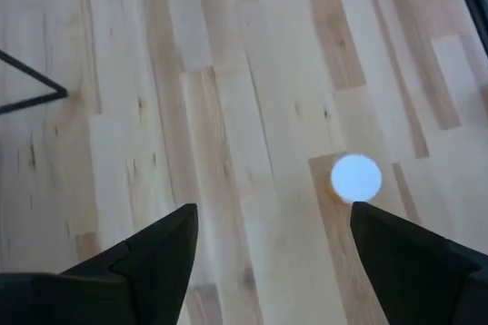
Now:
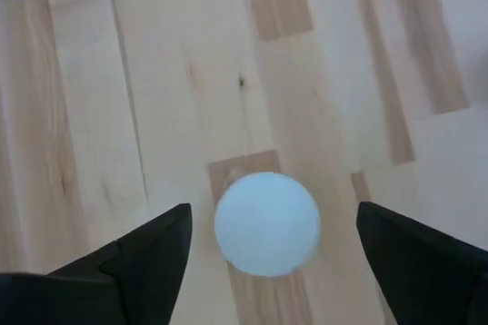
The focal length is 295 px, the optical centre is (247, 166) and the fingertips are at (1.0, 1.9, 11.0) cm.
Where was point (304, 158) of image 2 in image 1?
[364, 155]
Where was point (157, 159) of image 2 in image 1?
[279, 157]
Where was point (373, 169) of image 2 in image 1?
[405, 161]
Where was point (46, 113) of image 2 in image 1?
[214, 131]
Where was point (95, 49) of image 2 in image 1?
[241, 97]
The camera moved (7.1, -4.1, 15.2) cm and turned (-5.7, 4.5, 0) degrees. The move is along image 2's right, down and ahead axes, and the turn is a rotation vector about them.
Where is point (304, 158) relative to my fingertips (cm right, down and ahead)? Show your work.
Same point in image 1: (364, 155)
Lens distortion: small
With the camera's turn undone = (364, 155) rotated by (5.7, -4.5, 0) degrees = (339, 126)
Shift in x = 339 - 304 = 35 px
Pixels from centre = 339 - 247 = 92 px
Depth = (focal length · move right - pixels from centre · move ahead) / shift = (295 · 7.1 - 92 · 15.2) / 35 = (2094.5 - 1398.4) / 35 = 696.1 / 35 = 19.9 cm
Right of the camera = (x - centre x) · depth / focal length = (304 - 247) · 19.9 / 295 = 3.8 cm
Down from the camera = (y - centre y) · depth / focal length = (158 - 166) · 19.9 / 295 = -0.5 cm
From the fingertips = (right, down, depth) - fingertips = (3.8, -0.5, 19.9) - (1.0, 1.9, 11.0) = (2.8, -2.4, 8.9) cm
Between the fingers? no
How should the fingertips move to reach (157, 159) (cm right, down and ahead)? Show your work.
Same point in image 1: (279, 157)
Lens distortion: small
With the camera's turn undone = (279, 157) rotated by (5.7, -4.5, 0) degrees = (256, 128)
Shift in x = 256 - 157 = 99 px
Pixels from centre = 256 - 247 = 9 px
Depth = (focal length · move right - pixels from centre · move ahead) / shift = (295 · 7.1 - 9 · 15.2) / 99 = (2094.5 - 136.8) / 99 = 1957.7 / 99 = 19.8 cm
Right of the camera = (x - centre x) · depth / focal length = (157 - 247) · 19.8 / 295 = -6.0 cm
Down from the camera = (y - centre y) · depth / focal length = (159 - 166) · 19.8 / 295 = -0.5 cm
From the fingertips = (right, down, depth) - fingertips = (-6.0, -0.5, 19.8) - (1.0, 1.9, 11.0) = (-7.0, -2.4, 8.8) cm
Between the fingers? no
